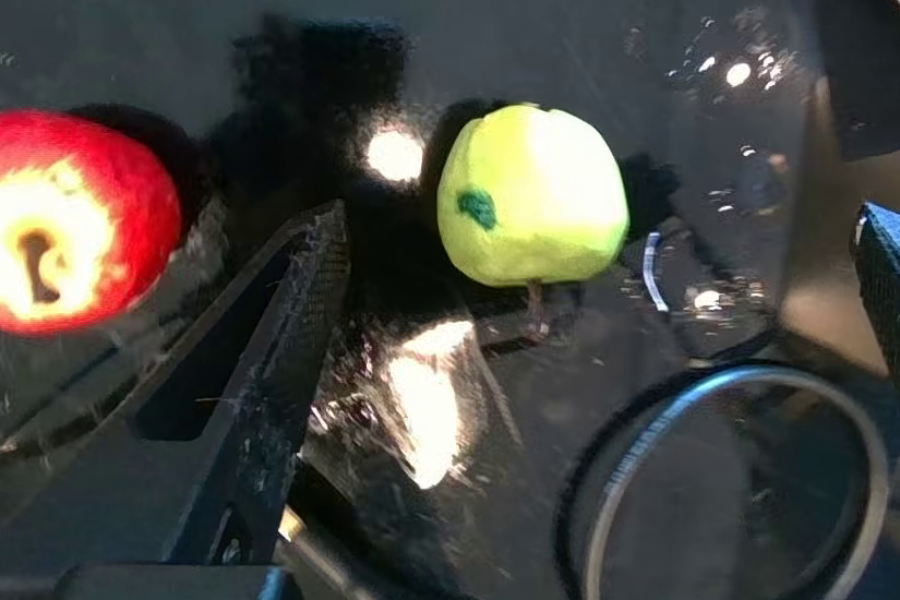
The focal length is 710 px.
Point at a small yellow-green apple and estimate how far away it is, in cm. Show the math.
Pixel: (532, 194)
Opposite edges: (469, 277), (594, 127)
Span in the image = sqrt((594 - 469)^2 + (277 - 127)^2) = 195 px
True span: about 3.5 cm
Distance from the camera = focal length * true span / span in the image = 710 * 3.5 / 195 = 12.7 cm
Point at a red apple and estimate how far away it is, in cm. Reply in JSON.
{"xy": [44, 218], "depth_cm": 10.1}
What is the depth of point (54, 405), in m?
0.134
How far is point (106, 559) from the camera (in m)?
0.061
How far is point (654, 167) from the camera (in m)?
0.159
